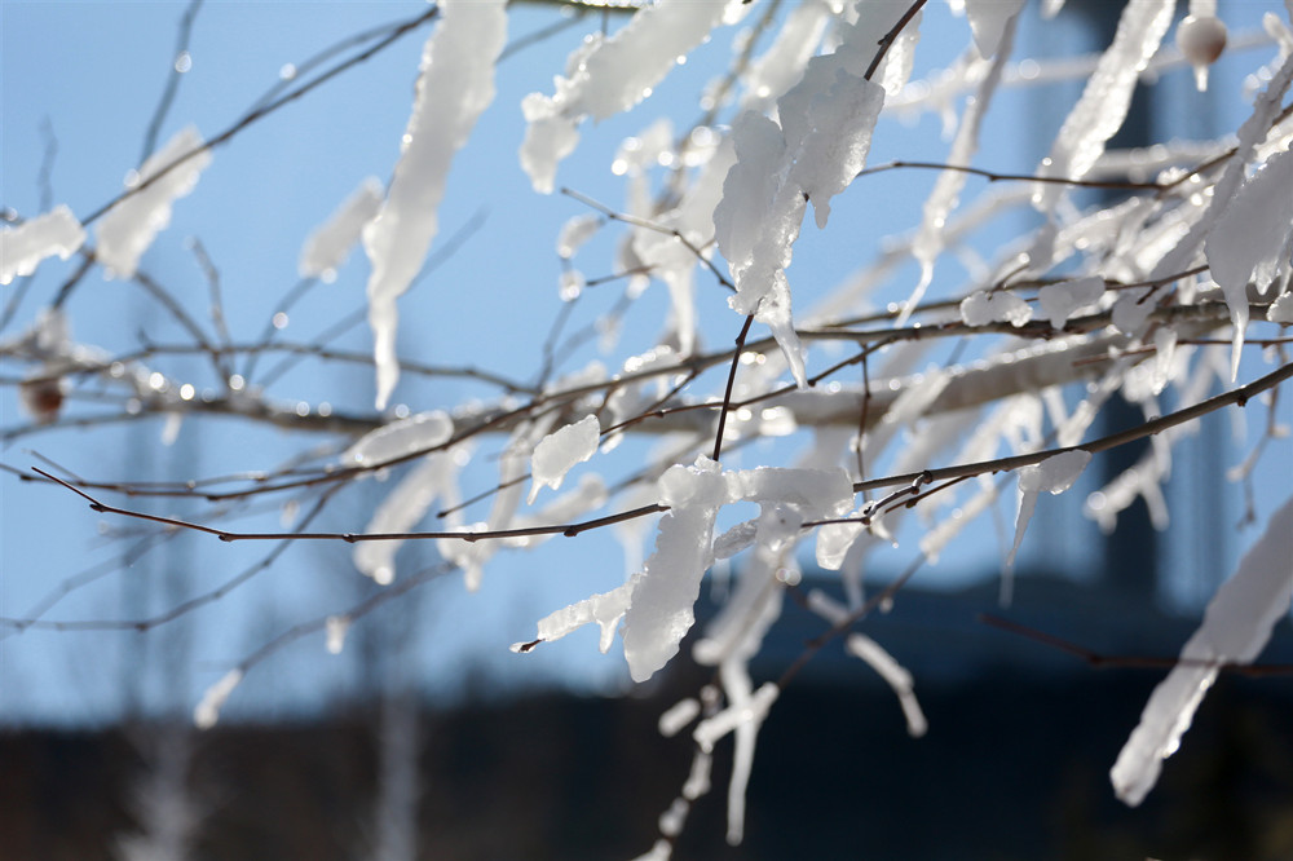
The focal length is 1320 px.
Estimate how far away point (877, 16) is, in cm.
35.7
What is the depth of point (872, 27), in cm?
35.6
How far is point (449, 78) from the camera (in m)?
0.44
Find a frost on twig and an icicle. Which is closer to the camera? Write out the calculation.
Frost on twig: pixel (149, 203), depth ≈ 56.0 cm
Icicle: pixel (958, 158), depth ≈ 50.0 cm
Comparison: 50.0 < 56.0
Closer: icicle
